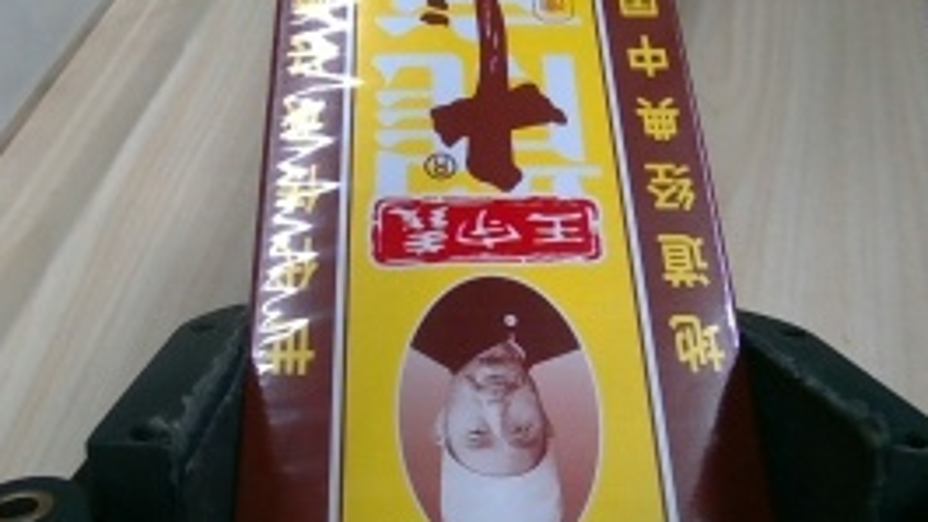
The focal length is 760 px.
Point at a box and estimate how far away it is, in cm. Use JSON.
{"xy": [506, 506], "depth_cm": 7.4}
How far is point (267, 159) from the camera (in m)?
0.091
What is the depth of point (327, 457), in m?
0.076
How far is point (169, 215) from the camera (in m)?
0.197
